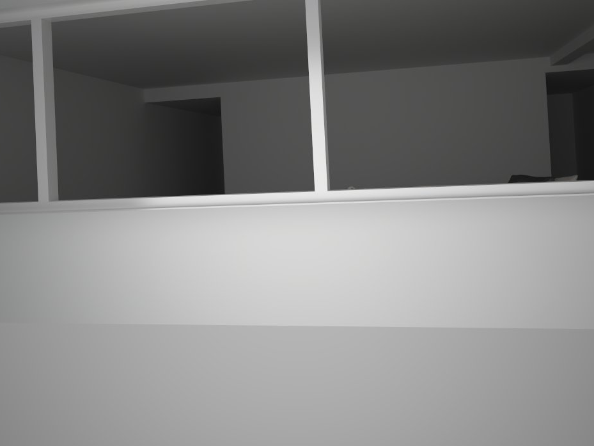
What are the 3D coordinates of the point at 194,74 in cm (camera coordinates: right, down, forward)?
(-156, -224, 835)

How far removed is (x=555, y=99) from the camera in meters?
12.0

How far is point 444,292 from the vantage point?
3.75m

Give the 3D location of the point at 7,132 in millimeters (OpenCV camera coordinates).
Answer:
(-3349, -1043, 6434)

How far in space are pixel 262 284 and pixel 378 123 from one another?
5.57m

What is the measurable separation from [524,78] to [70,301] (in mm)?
7161

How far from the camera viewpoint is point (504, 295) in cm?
367

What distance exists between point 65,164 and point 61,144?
0.27 metres

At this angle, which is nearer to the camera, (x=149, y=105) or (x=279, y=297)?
(x=279, y=297)

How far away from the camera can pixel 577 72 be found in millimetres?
8527

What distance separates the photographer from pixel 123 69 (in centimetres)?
760

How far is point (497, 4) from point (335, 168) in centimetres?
445

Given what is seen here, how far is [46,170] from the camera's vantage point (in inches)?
153

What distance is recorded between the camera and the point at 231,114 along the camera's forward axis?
9.42m

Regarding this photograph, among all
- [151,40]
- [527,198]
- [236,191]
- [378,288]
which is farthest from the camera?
[236,191]

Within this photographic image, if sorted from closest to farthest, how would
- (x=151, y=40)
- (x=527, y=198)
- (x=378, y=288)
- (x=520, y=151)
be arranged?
1. (x=527, y=198)
2. (x=378, y=288)
3. (x=151, y=40)
4. (x=520, y=151)

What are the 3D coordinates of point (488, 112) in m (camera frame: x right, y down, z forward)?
(2.97, -1.70, 8.58)

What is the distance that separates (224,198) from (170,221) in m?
0.63

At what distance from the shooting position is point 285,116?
364 inches

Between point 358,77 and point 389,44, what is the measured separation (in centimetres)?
217

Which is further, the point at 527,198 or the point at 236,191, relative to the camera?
the point at 236,191

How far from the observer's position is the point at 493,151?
8640mm

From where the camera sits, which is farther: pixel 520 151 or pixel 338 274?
pixel 520 151
